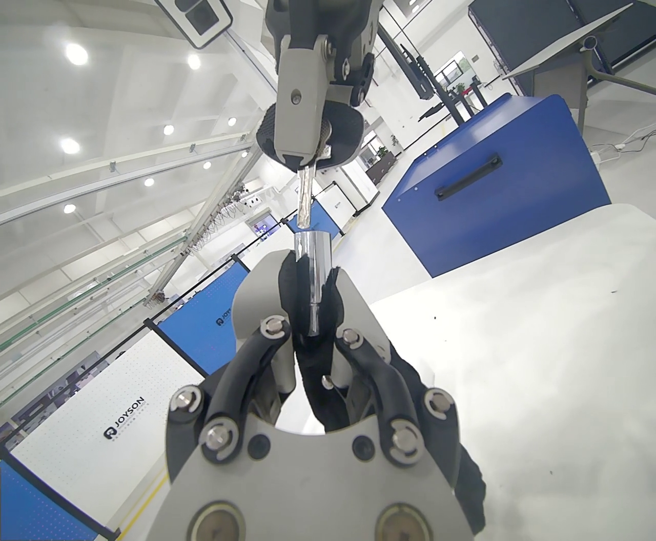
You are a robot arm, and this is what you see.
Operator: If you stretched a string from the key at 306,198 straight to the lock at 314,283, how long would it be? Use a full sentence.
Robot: Between the key at 306,198 and the lock at 314,283, the distance is 49 mm.
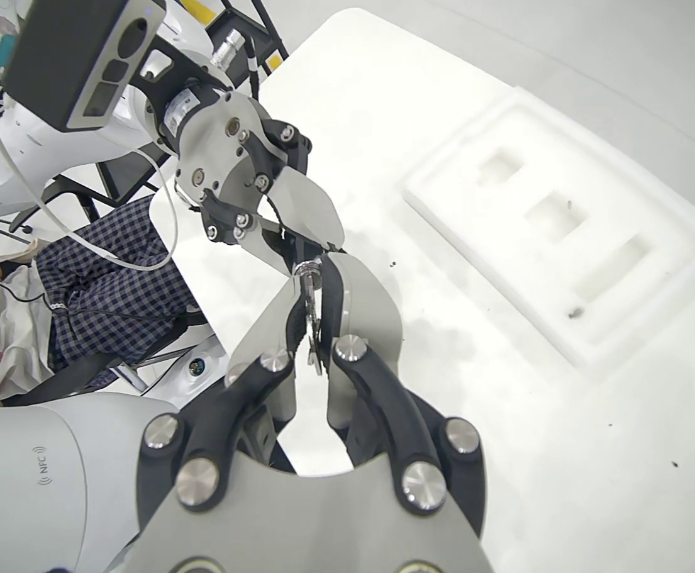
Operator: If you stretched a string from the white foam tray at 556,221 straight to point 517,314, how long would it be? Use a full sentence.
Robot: Between the white foam tray at 556,221 and point 517,314, the distance is 121 mm.
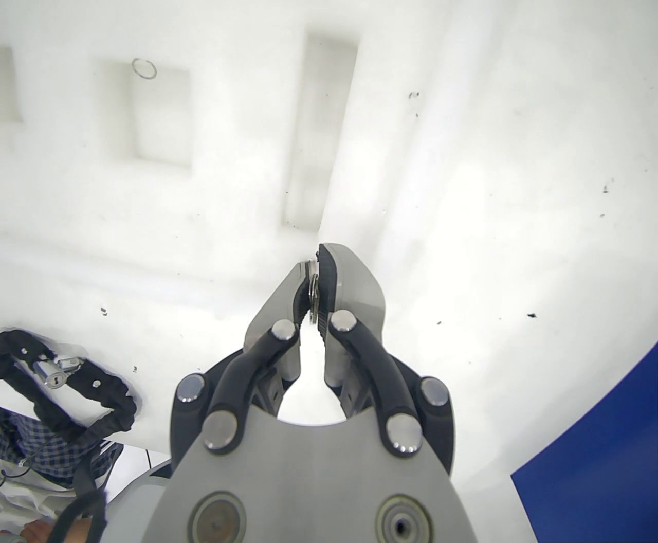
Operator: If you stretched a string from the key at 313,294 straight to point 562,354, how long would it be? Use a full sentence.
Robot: Between the key at 313,294 and point 562,354, the distance is 260 mm.
